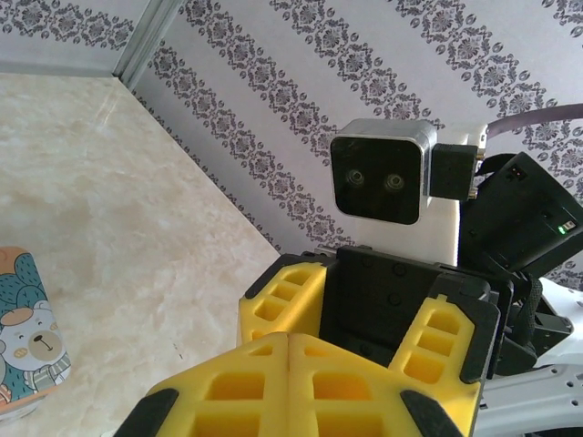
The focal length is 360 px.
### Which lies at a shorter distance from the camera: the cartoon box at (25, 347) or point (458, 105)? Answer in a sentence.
Measured from the camera, the closer of the cartoon box at (25, 347) and point (458, 105) is the cartoon box at (25, 347).

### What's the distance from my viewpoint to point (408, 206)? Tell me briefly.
The distance between the lens and point (408, 206) is 15.9 cm.

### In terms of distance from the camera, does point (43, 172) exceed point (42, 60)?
no

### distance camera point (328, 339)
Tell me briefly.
The camera is separated from point (328, 339) by 18.5 cm.

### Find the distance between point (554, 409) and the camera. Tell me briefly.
From the lens, point (554, 409) is about 36.9 cm away.

